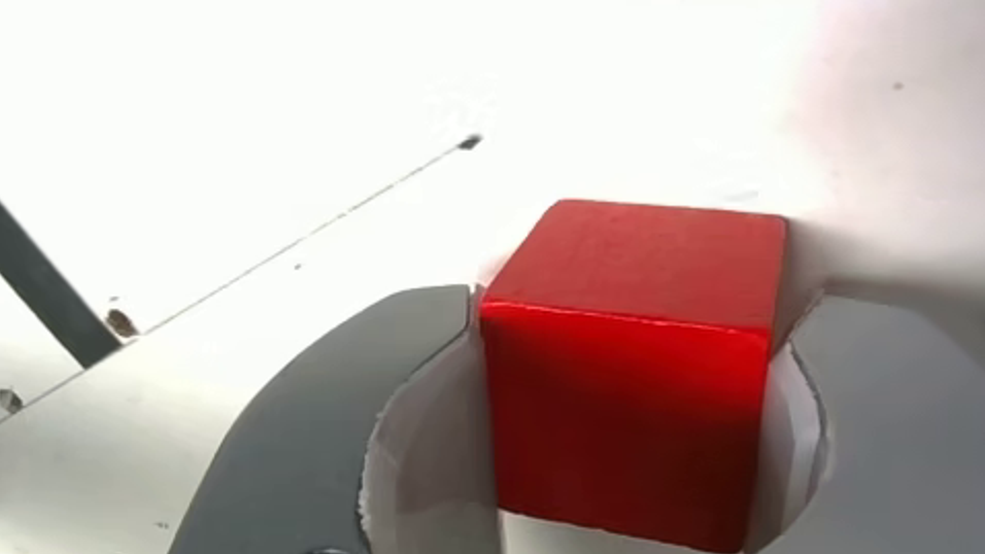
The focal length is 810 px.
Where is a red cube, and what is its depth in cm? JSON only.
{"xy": [629, 314], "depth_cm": 10.5}
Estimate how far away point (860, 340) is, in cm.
9.5
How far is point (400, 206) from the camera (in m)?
0.16
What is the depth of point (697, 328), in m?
0.10
